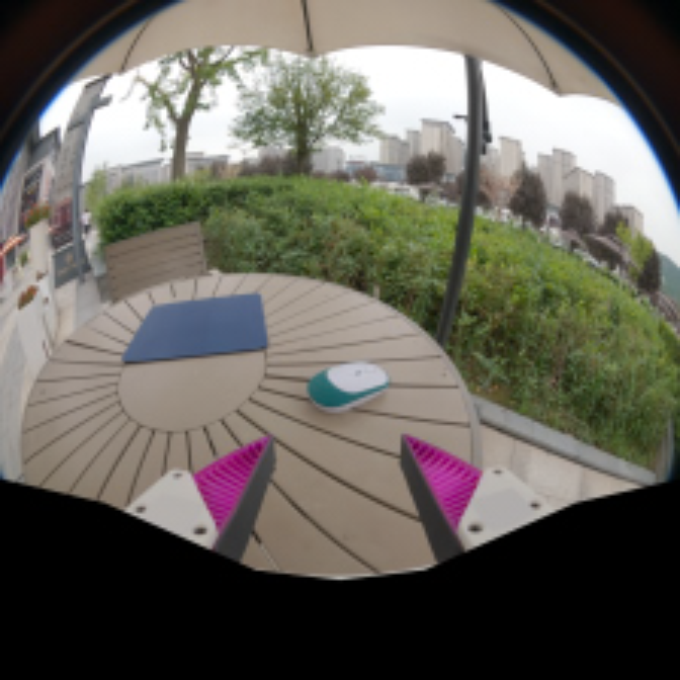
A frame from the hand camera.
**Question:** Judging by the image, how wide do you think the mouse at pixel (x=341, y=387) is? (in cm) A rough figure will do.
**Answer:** About 5 cm across.

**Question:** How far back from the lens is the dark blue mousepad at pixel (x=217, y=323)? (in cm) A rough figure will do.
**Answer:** About 43 cm from the camera.

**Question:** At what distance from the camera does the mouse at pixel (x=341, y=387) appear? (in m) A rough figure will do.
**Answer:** That's 0.29 m.

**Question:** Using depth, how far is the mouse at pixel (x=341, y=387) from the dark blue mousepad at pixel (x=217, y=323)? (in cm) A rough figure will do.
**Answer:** Around 27 cm, point to point.

